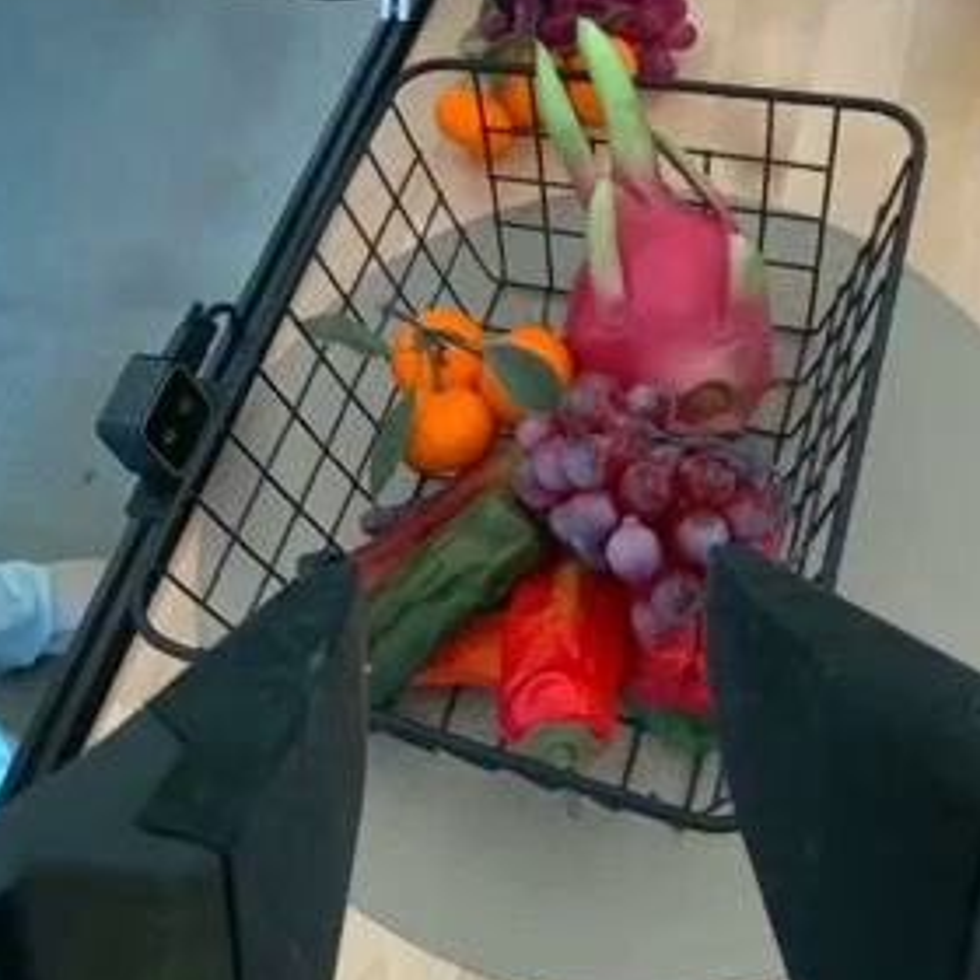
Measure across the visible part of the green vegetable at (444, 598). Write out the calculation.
Actual span ~ 3.4 cm
Opposite edges: (408, 556), (465, 622)
Span in the image = sqrt((465 - 408)**2 + (622 - 556)**2) = 87 px
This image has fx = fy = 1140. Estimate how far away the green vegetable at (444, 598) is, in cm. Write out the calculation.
Depth = focal length * actual span / span in the image = 1140 * 3.4 / 87 = 44.6 cm
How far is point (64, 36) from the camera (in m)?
2.179
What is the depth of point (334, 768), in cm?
8.3
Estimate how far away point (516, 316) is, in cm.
57.1
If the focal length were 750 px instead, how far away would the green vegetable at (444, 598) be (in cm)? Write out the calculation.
Depth = focal length * actual span / span in the image = 750 * 3.4 / 87 = 29.3 cm
